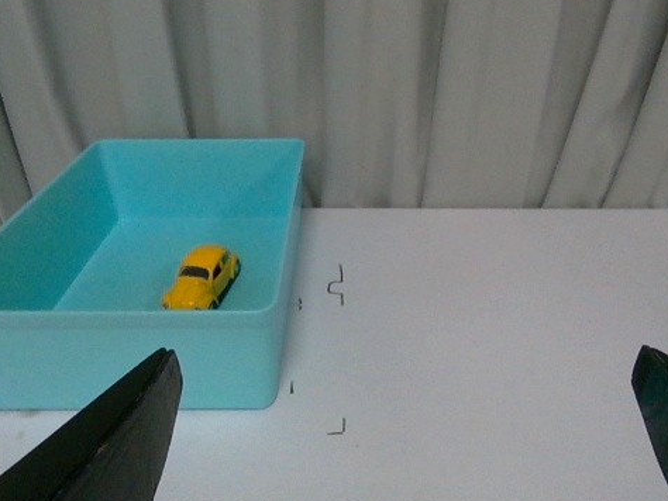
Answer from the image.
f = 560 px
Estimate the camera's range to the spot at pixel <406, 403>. 0.430 metres
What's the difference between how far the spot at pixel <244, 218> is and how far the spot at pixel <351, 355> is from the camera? 0.185 metres
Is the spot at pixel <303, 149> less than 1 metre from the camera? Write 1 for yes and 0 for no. 1
